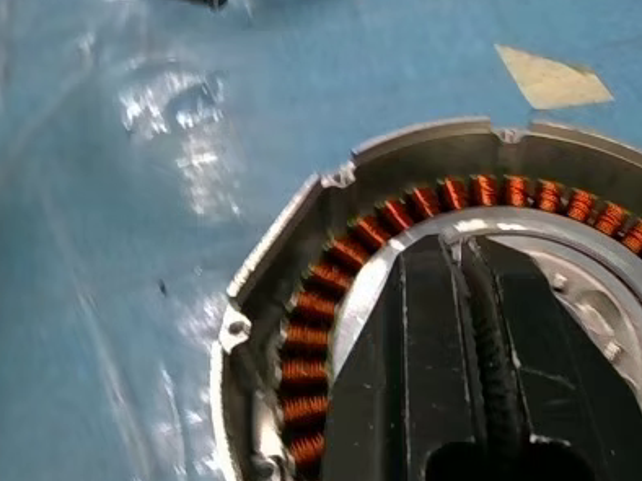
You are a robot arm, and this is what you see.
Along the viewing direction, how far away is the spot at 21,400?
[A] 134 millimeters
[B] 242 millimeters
A
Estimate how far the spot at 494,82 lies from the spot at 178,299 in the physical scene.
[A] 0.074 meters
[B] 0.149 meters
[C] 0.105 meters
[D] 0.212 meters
C
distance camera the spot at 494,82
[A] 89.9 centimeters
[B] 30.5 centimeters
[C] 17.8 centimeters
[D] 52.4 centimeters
C
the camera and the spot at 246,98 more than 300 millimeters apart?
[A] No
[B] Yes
A
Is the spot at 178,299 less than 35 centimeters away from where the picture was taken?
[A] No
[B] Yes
B
